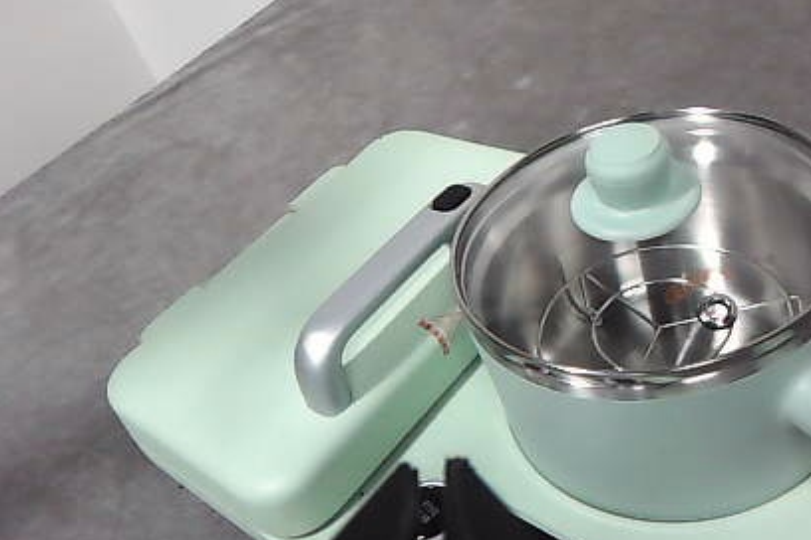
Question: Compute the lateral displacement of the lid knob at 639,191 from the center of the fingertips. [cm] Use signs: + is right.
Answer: +7.6

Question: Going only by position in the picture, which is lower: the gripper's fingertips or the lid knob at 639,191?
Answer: the gripper's fingertips

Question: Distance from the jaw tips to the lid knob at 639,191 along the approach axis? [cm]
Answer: 21.1

